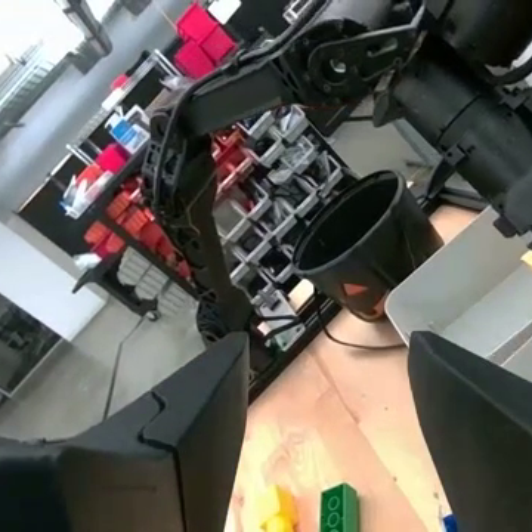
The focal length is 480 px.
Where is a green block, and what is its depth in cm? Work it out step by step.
Pixel: (340, 497)
Endpoints: (321, 507), (358, 507)
Apparent size = 358 - 321 = 37 px
Actual size ~ 3.6 cm
Distance = focal length * actual size / apparent size = 480 * 3.6 / 37 = 46.7 cm
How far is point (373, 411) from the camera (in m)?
0.538
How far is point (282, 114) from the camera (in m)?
2.215
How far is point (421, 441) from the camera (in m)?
0.461
